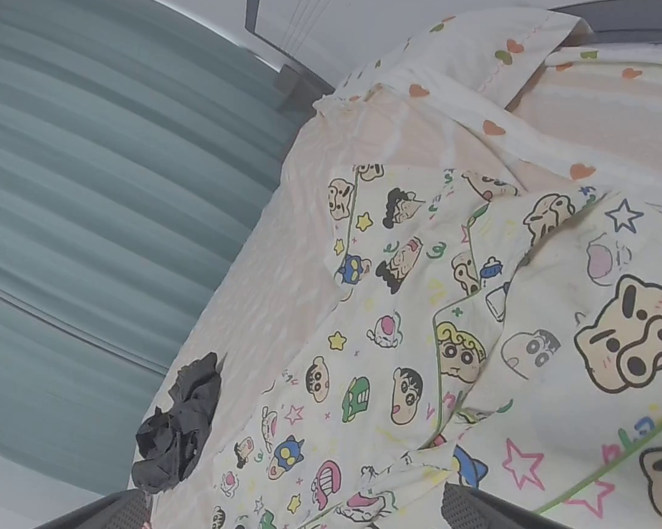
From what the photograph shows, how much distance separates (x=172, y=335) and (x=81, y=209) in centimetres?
83.2

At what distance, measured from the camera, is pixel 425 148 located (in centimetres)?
34.0

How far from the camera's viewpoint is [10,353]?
127.3cm

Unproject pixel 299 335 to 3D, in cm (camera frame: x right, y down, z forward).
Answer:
(-4.7, 10.5, 46.3)

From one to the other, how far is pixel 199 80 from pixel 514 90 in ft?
4.761

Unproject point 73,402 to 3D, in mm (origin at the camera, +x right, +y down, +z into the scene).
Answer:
(-1640, 809, 1470)

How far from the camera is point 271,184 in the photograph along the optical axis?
62.14 inches

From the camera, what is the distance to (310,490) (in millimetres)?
270

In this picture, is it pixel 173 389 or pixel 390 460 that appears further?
pixel 173 389

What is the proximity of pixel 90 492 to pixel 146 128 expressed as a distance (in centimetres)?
267.4

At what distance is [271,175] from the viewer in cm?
156.5

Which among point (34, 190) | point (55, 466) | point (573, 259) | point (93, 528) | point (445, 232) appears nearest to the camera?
point (93, 528)

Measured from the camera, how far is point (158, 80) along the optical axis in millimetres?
1285

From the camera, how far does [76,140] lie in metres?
1.208

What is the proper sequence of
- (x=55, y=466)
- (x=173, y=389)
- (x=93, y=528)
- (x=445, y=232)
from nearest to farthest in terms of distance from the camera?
1. (x=93, y=528)
2. (x=445, y=232)
3. (x=173, y=389)
4. (x=55, y=466)

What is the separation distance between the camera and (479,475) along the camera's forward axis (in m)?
0.139

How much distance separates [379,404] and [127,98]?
5.473 feet

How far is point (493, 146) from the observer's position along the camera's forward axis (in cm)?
29.9

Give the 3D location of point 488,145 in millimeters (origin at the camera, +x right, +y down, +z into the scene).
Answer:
(155, -121, 300)

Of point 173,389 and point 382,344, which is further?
point 173,389

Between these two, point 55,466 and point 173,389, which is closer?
point 173,389

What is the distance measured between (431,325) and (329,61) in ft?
3.317

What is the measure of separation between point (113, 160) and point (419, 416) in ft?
5.421
